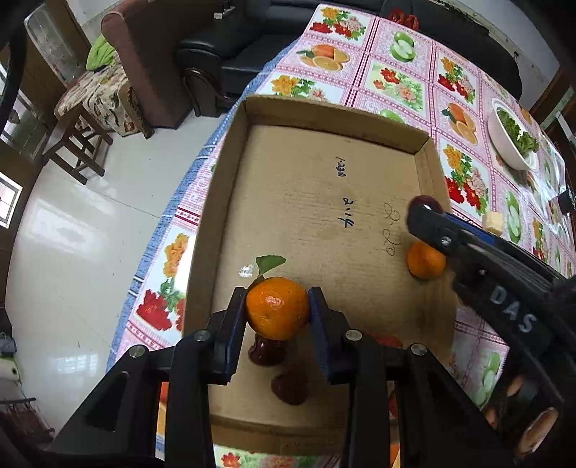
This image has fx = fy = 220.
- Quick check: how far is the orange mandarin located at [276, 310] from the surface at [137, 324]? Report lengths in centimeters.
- The Euclidean distance from the orange mandarin located at [276, 310] to the surface at [137, 324] measures 15.4cm.
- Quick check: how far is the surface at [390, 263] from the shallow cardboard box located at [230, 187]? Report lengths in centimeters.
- The Euclidean distance from the surface at [390, 263] to the shallow cardboard box located at [230, 187] measures 15.9cm.
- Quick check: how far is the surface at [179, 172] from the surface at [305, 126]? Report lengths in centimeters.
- The Euclidean distance from the surface at [179, 172] to the surface at [305, 126] measures 110.0cm.
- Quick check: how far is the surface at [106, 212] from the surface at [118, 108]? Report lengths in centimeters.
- The Euclidean distance from the surface at [106, 212] to the surface at [118, 108] measures 67.7cm.
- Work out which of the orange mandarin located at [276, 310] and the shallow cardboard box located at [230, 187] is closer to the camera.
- Checking the orange mandarin located at [276, 310] against the shallow cardboard box located at [230, 187], the one with less depth is the orange mandarin.
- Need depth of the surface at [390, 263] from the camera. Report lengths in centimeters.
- The distance from the camera to the surface at [390, 263] is 17.8cm.
